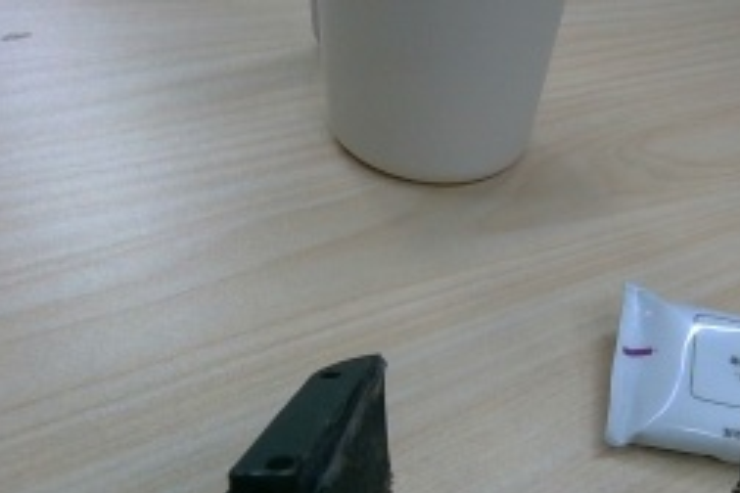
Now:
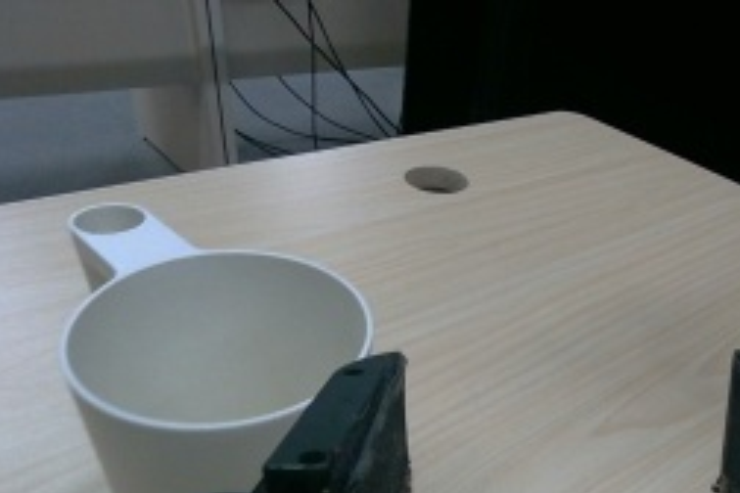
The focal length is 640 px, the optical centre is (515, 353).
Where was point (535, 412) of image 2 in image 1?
[697, 95]
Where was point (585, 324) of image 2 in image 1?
out of view
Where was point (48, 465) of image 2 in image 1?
[222, 45]
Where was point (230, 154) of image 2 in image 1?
out of view
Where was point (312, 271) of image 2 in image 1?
out of view
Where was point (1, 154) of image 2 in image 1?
out of view
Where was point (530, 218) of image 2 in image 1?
out of view
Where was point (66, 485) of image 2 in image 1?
[240, 62]
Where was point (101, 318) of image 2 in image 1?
out of view
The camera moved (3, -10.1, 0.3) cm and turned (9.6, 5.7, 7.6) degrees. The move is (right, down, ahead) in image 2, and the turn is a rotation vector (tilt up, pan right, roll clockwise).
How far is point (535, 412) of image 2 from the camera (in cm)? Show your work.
Same point in image 1: (697, 95)
Lens distortion: small
With the camera's turn undone = (697, 95) rotated by (-9.6, -5.7, -7.6) degrees = (596, 201)
Disparity in y = 201 − 412 = -211 px
Pixels from centre = 201 − 353 = -152 px
Depth = (focal length × move down − pixels from centre × move ahead) / disparity = (640 × (-10.1) − (-152) × 0.3) / (-211) = (-6464 − (-45.6)) / (-211) = -6418.4 / (-211) = 30.4 cm
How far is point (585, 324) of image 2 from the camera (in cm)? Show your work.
Same point in image 1: out of view, so can't triangulate
Depth by eye ≈ 36.3 cm
